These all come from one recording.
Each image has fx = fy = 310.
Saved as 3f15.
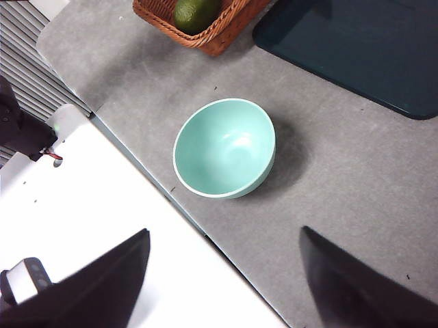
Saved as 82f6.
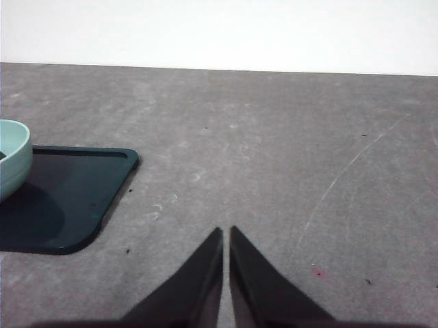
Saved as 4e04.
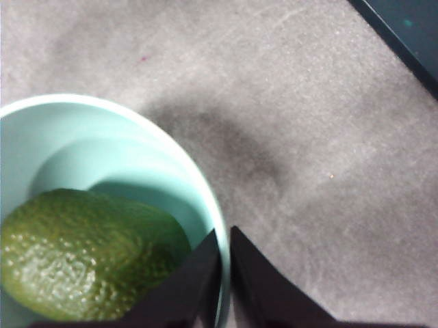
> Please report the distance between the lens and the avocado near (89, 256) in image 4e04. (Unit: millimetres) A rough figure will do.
114
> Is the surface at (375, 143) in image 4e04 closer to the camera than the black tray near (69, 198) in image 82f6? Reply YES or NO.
YES.
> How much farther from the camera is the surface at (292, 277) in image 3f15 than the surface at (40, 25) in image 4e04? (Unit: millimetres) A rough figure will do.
143
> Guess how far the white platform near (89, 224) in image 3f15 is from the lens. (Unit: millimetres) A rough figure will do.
431
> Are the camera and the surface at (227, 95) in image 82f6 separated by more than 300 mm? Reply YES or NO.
YES.
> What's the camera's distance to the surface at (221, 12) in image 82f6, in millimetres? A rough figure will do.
626
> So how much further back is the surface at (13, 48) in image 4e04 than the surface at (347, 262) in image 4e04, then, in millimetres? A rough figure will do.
30
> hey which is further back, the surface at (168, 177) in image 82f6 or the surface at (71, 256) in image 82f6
surface at (168, 177) in image 82f6
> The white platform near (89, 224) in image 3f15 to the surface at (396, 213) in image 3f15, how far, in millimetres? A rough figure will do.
379
